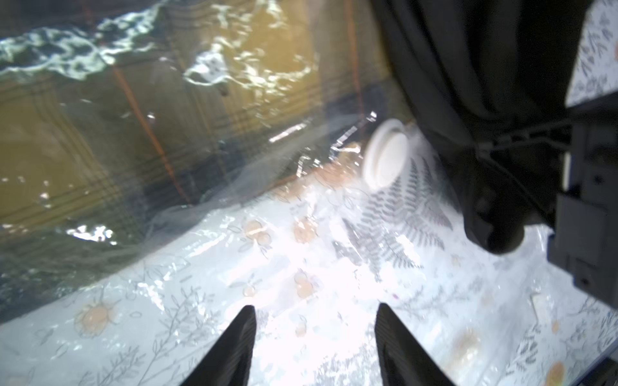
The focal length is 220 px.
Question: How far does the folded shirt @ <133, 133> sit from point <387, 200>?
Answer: around 17.7 cm

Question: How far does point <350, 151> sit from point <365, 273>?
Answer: around 9.8 cm

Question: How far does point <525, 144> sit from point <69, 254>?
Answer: around 27.6 cm

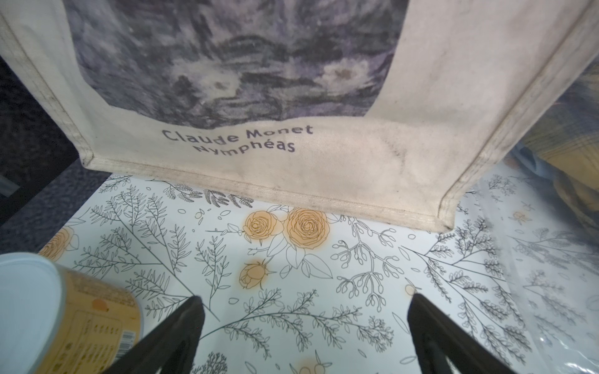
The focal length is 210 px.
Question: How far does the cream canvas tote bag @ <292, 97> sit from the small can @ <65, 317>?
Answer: around 14.0 cm

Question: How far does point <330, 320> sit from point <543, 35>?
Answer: around 17.6 cm

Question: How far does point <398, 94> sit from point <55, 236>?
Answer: around 27.3 cm

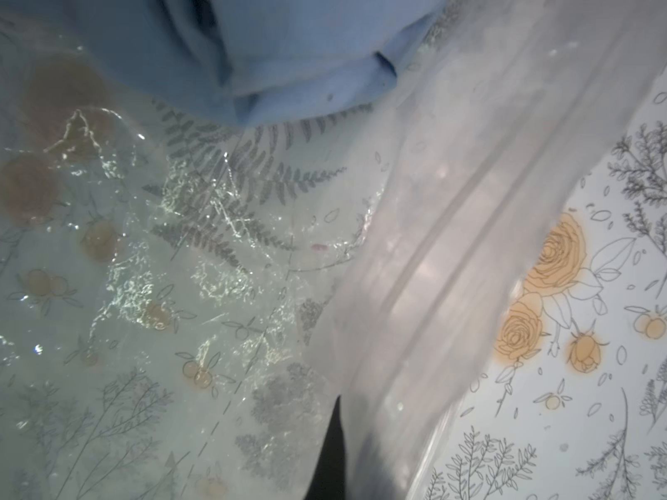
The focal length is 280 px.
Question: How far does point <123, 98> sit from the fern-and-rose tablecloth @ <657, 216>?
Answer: around 25.7 cm

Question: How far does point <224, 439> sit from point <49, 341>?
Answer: around 9.9 cm

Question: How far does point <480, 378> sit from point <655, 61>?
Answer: around 16.2 cm

